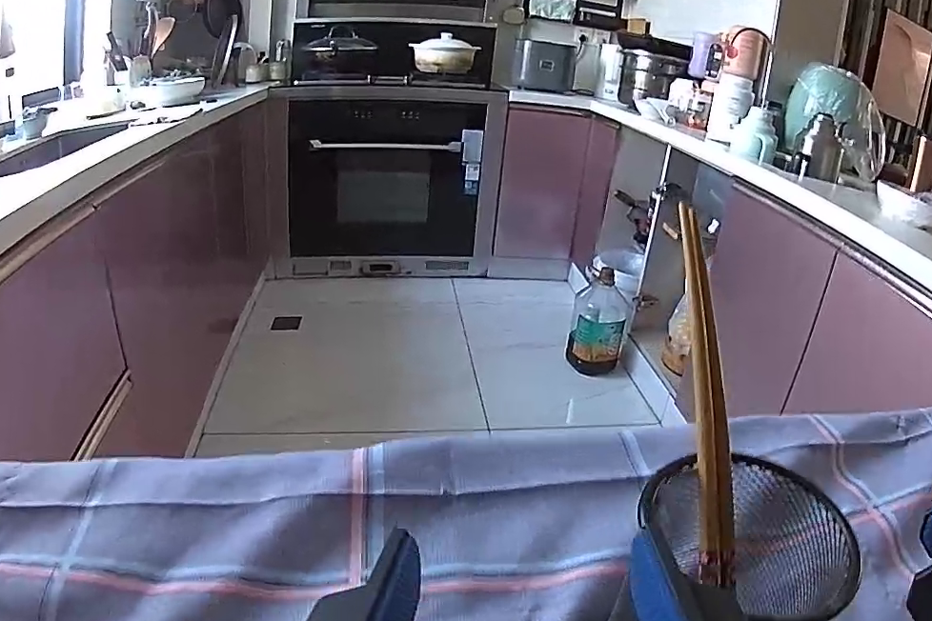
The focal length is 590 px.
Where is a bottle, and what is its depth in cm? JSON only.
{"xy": [597, 330], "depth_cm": 182.7}
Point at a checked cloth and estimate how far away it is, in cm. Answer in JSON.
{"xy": [139, 587], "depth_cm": 23.3}
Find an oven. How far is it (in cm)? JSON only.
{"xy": [387, 177], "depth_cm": 212.7}
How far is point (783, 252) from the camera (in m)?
1.09
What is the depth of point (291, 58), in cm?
203.7
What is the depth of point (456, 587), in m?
0.28
